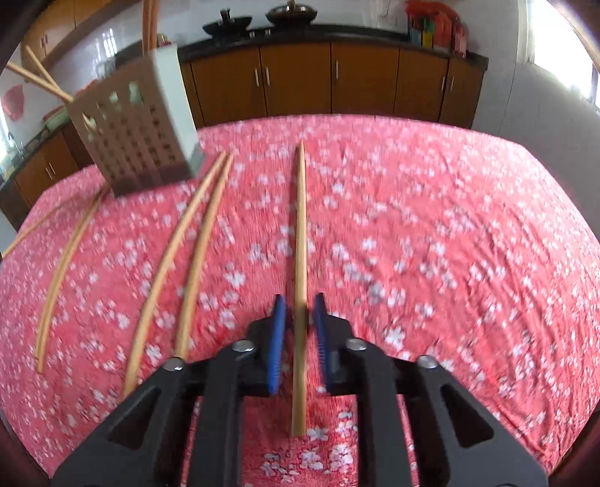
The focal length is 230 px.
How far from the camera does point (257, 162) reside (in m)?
0.230

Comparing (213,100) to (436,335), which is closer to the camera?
(436,335)

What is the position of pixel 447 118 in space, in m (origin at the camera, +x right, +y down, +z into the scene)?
(1.052, -0.889, 1.220)

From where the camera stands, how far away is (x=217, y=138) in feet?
0.915

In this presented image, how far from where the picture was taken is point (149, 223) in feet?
0.598

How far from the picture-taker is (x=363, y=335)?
0.384 ft

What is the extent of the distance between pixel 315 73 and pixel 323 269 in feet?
4.188

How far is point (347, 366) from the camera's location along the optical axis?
7.2 centimetres

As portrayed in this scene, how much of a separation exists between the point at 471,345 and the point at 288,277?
0.126 meters

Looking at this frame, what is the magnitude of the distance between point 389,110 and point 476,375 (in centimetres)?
151.3

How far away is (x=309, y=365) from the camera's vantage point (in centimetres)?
10.9

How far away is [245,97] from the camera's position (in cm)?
107.4

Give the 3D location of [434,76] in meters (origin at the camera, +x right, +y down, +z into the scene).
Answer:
(0.851, -1.051, 0.983)

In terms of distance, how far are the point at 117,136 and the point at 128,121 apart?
25mm

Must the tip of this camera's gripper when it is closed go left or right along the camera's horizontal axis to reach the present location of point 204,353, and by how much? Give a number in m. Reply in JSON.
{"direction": "left", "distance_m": 0.055}

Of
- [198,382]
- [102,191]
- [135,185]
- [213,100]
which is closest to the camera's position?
[198,382]

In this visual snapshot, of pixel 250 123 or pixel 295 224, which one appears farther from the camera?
pixel 250 123

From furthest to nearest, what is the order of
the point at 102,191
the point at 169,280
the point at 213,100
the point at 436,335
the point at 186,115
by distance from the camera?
1. the point at 213,100
2. the point at 102,191
3. the point at 186,115
4. the point at 169,280
5. the point at 436,335

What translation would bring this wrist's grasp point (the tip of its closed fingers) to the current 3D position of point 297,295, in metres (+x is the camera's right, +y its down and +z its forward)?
(-0.002, -0.006, 0.003)

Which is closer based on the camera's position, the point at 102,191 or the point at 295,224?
the point at 295,224

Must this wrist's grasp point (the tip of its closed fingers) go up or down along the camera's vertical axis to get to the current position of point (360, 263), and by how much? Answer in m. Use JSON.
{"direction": "up", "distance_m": 0.024}

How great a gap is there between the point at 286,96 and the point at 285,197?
1.204 metres

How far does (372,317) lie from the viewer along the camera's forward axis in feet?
0.404

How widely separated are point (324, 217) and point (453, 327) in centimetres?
12.1

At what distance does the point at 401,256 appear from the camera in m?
0.148

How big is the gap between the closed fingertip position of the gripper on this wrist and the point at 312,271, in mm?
26

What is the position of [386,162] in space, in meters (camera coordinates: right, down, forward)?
(0.093, -0.087, 0.226)
